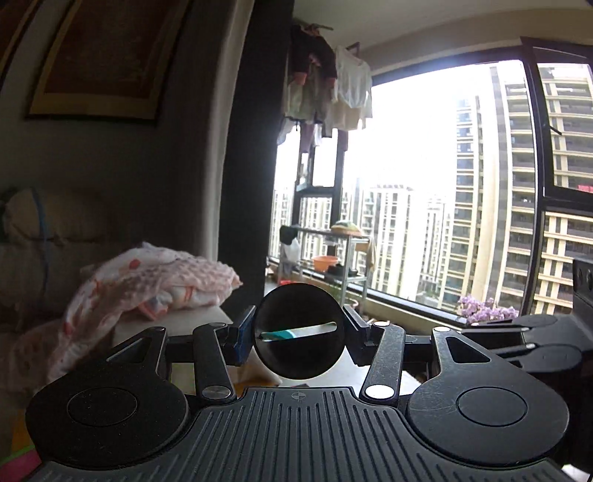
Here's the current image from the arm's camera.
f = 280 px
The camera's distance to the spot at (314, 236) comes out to two hundred eighty-three centimetres.
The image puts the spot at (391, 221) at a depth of two hundred forty-six centimetres.
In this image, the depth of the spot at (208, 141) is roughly seventy-five centimetres.
